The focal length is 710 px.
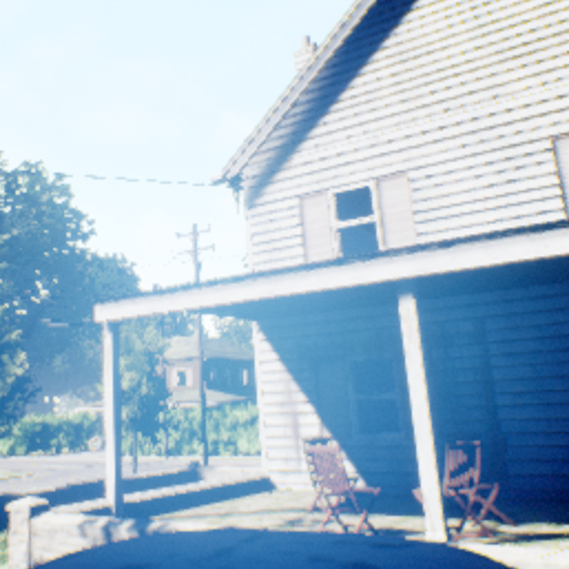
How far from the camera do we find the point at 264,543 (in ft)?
8.91

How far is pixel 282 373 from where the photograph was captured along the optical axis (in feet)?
50.8

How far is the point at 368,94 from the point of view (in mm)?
15206

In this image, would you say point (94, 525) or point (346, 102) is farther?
point (346, 102)

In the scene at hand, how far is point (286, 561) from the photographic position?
96.2 inches

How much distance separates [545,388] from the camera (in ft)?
43.0

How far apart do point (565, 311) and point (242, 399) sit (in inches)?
2101

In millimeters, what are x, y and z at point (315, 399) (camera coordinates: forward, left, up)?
(15066, -507, -2286)

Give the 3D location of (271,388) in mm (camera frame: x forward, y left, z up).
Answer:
(15567, 401, -2162)

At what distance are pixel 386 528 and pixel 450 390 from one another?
4.16m

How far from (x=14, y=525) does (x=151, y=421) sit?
22.8 meters

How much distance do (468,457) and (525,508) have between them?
9.96ft

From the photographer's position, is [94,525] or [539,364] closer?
[94,525]

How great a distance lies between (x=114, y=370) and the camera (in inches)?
450

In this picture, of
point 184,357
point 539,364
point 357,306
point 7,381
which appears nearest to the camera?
point 539,364

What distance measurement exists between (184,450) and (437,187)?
131 feet

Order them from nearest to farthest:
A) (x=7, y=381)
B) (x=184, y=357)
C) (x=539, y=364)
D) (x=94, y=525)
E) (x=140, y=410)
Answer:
1. (x=94, y=525)
2. (x=539, y=364)
3. (x=7, y=381)
4. (x=140, y=410)
5. (x=184, y=357)

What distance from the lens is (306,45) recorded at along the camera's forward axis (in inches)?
852

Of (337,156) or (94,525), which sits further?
(337,156)

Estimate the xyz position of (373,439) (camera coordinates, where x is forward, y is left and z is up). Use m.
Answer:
(14.42, -1.56, -2.90)

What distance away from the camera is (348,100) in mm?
15409

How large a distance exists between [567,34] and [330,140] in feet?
15.7

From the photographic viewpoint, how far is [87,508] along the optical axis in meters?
10.6
